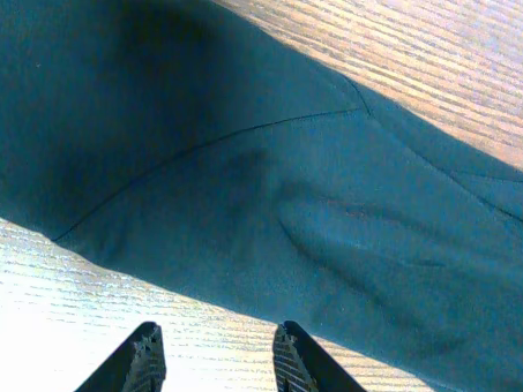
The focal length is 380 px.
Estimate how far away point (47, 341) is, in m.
0.164
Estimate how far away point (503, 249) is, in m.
0.248
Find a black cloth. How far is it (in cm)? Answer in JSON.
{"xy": [120, 120], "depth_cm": 17.6}
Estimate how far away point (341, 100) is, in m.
0.214
